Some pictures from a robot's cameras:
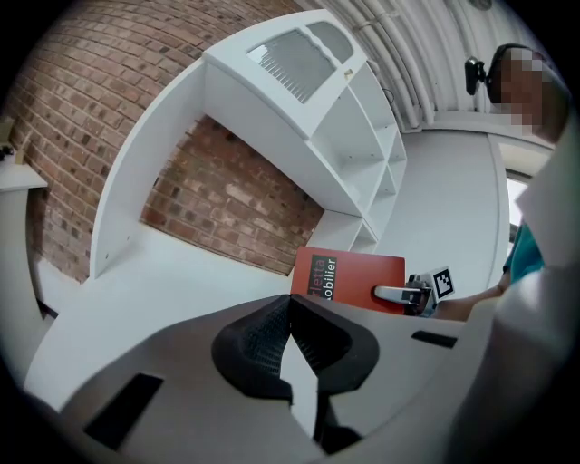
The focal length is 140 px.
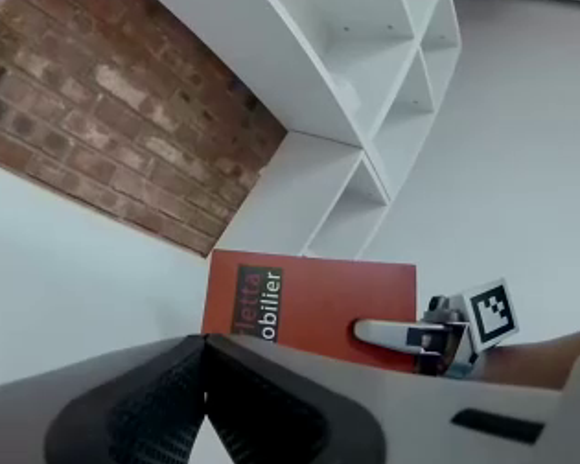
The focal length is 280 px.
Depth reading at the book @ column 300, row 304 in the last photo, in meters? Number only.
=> 0.327
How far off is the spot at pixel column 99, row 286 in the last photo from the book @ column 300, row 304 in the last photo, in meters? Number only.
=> 0.379
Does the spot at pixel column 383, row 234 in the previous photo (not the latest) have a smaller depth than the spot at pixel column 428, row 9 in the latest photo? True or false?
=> False
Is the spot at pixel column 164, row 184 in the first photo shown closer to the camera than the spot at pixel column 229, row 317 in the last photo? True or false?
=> False
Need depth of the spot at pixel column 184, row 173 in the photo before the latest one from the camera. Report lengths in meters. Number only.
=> 0.410
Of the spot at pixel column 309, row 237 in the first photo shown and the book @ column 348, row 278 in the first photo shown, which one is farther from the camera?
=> spot at pixel column 309, row 237 in the first photo shown
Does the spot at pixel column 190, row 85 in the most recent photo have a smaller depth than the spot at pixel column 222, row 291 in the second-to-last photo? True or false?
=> False
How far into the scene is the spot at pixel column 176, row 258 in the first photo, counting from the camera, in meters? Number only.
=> 0.376
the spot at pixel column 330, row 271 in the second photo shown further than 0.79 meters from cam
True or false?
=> False
